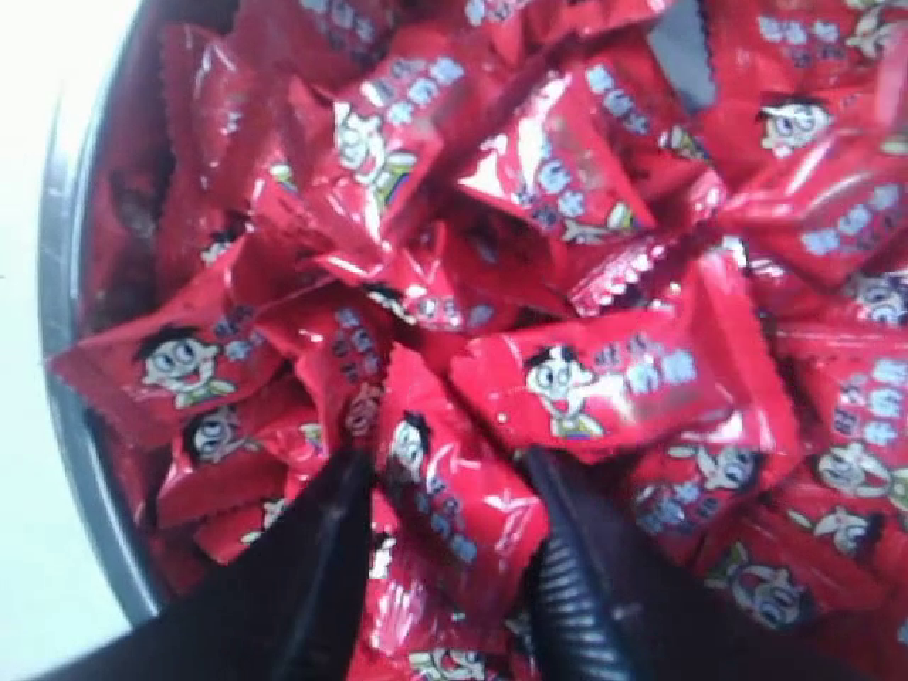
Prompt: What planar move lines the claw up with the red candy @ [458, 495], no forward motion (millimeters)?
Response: 2 to the right / 3 up

